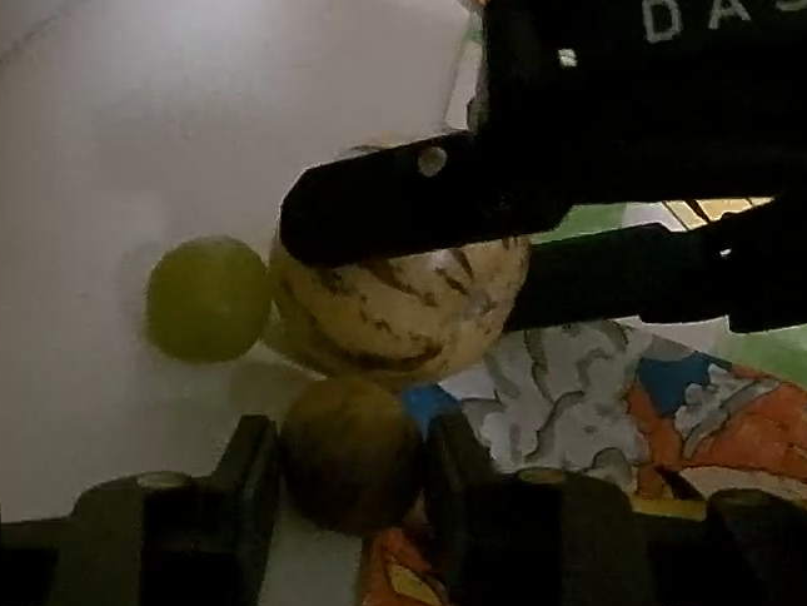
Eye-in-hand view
Operator: The green fruit located at (207, 296) would linger in the frame longest under a pan in which direction, right or left?
Robot: Left
Operator: If the green fruit located at (207, 296) tows the brown fruit located at (350, 450) behind it, which way is the pair heading in the image, right or left?
Robot: Left
Operator: If pixels are streamed from the bottom row upward, does the brown fruit located at (350, 450) arrive before the green fruit located at (207, 296)?
Robot: Yes
Operator: Scrolling through this picture from its upper end, which of the brown fruit located at (350, 450) or the green fruit located at (207, 296) do you come across first?
Robot: The green fruit
